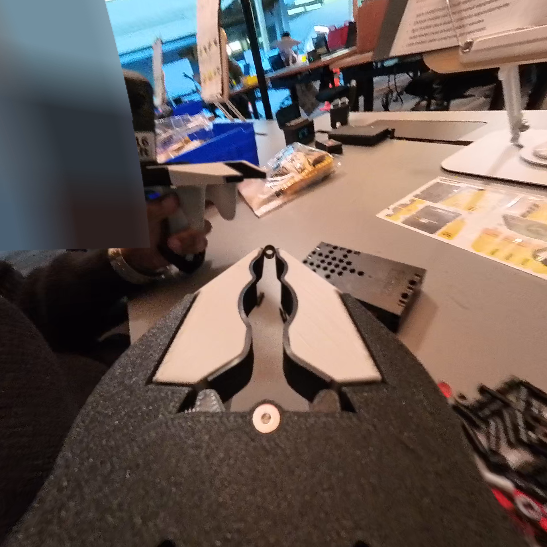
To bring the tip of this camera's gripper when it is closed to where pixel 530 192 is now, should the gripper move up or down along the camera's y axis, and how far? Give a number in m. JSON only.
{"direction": "up", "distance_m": 0.079}

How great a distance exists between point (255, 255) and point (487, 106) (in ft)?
10.896

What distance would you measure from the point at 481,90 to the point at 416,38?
2261mm

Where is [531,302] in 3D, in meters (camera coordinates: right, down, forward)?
(0.199, 0.022, 0.177)

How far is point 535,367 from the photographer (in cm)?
14.7

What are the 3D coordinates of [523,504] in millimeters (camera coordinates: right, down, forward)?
(115, 106, 106)

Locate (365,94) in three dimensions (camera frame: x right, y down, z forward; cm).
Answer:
(83.2, -161.7, 207.3)

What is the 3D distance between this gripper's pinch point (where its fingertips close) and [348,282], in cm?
8.8

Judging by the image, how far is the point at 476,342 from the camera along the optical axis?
6.56 inches

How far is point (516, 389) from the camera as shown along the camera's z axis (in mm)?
141

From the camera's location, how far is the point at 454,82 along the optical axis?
4.606ft

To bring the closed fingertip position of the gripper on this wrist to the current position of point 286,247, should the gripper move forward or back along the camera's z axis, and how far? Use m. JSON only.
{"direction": "forward", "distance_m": 0.154}

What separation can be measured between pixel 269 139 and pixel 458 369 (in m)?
0.831

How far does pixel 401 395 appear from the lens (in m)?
0.061

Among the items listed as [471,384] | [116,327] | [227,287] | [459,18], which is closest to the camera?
[227,287]

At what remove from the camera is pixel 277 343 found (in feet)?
0.677

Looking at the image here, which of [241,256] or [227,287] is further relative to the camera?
[241,256]

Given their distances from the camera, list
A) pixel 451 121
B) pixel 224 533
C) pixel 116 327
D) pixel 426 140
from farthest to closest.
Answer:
pixel 451 121 > pixel 426 140 > pixel 116 327 > pixel 224 533

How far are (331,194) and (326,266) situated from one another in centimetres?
20.2

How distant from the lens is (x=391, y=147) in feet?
1.515

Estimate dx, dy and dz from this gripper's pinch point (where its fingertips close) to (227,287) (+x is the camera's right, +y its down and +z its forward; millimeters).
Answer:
(-20, 20, -53)

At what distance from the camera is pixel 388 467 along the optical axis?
1.77 inches

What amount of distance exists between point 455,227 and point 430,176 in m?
0.136

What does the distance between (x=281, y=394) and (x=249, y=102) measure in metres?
5.125

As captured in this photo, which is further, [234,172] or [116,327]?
[116,327]

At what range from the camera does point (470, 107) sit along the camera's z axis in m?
2.283

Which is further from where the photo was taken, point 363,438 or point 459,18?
point 459,18
